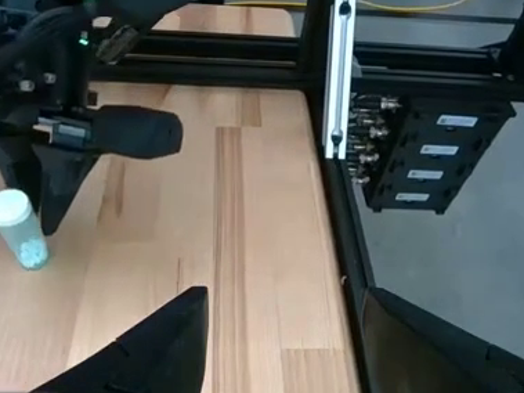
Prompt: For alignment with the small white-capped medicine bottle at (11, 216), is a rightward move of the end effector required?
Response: No

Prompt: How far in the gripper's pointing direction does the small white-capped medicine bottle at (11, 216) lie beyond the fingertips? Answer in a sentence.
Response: The fingertips would draw level with the small white-capped medicine bottle at (11, 216) after a forward move of 7.1 in.

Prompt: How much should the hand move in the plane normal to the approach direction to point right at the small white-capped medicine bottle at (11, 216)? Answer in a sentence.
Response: The alignment correction needed for the small white-capped medicine bottle at (11, 216) in the gripper's own frame is 6.4 in left and 1.2 in down.

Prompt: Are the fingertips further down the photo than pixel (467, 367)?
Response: No.

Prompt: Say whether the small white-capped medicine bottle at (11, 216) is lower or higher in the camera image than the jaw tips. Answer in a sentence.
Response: The small white-capped medicine bottle at (11, 216) is higher in the camera image.

